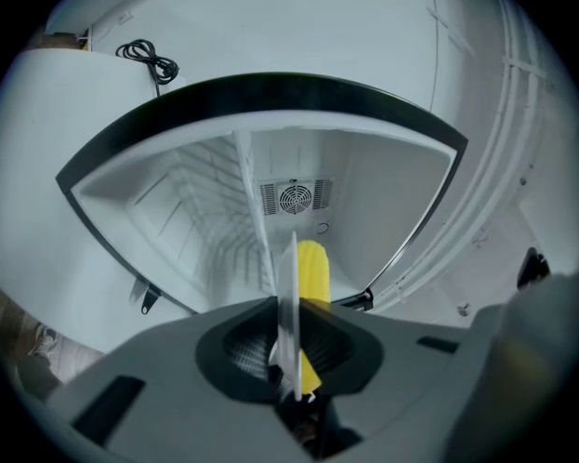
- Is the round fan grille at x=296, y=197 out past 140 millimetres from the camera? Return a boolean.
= True
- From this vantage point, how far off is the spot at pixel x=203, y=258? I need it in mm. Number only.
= 315
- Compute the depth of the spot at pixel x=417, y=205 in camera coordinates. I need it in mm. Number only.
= 159
